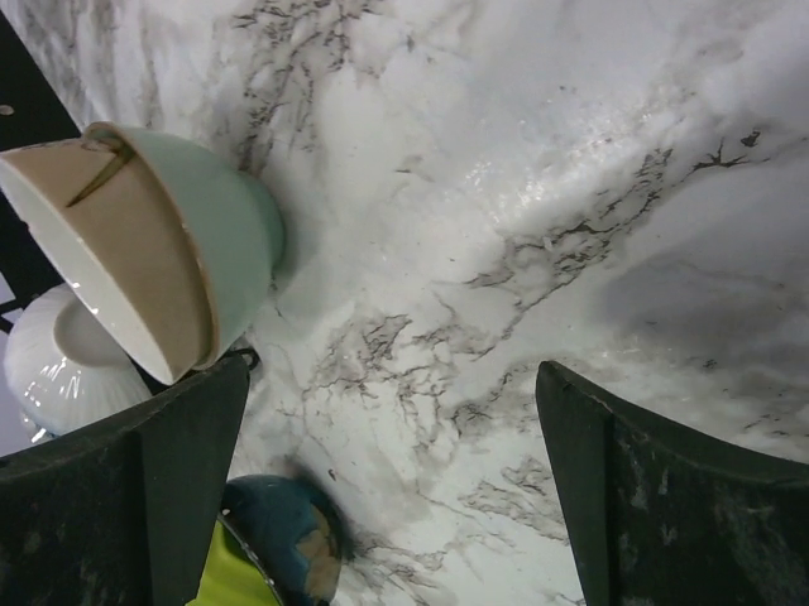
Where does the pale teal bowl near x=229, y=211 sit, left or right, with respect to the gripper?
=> left
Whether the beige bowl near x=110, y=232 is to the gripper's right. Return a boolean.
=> false
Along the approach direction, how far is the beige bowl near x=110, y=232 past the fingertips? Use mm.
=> 51 mm
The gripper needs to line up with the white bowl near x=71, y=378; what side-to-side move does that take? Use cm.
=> left: 19.6 cm
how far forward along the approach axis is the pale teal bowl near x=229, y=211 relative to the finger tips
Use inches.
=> 3.5 in
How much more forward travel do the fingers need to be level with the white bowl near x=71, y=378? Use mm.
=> 77 mm
